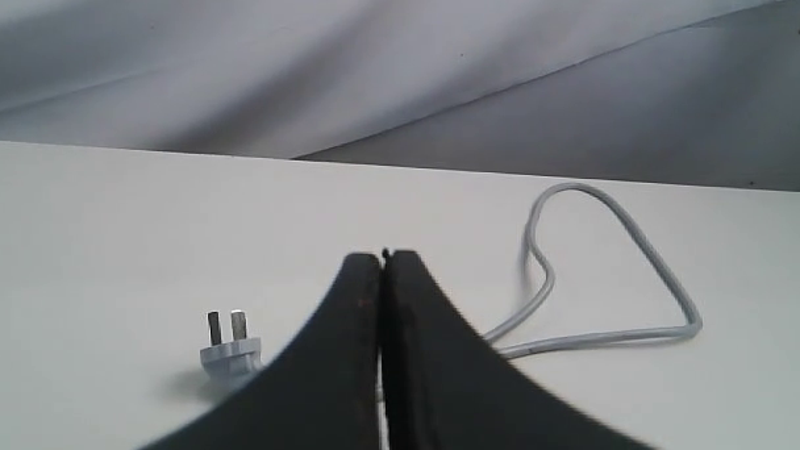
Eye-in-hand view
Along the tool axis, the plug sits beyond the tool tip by 22 cm.
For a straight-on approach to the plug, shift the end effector 9 cm left and 18 cm down.
